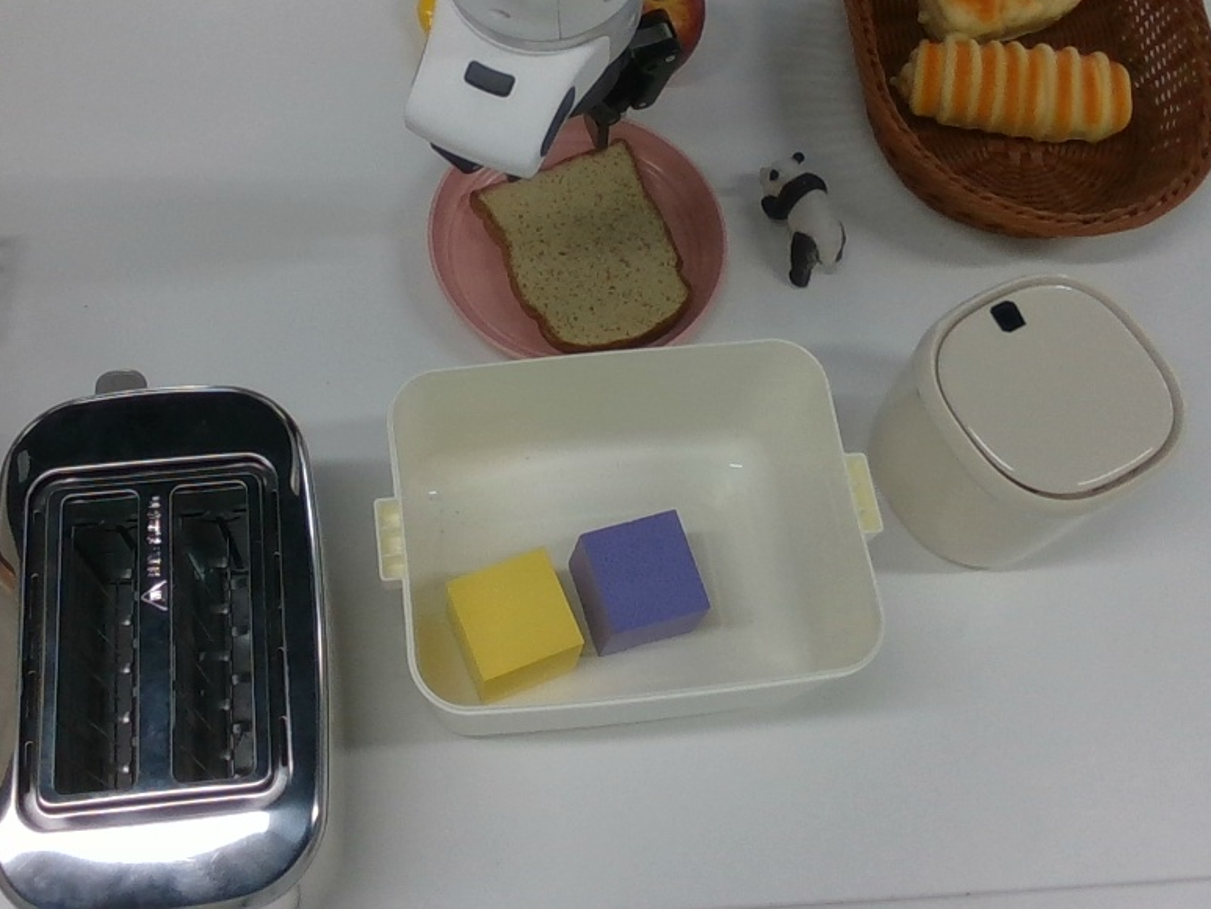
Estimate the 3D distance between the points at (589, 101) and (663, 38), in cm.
7.4
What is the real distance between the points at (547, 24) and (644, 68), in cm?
16.6
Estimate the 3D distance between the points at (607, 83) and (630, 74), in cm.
10.0
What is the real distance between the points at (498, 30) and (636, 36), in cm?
15.1
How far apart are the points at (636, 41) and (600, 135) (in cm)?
8.6
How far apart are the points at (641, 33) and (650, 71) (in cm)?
2.1
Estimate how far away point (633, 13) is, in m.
0.605
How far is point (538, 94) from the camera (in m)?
0.593
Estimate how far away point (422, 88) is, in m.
0.603
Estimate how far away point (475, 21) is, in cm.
58.7
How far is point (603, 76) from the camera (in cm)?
65.6
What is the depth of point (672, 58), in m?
0.717
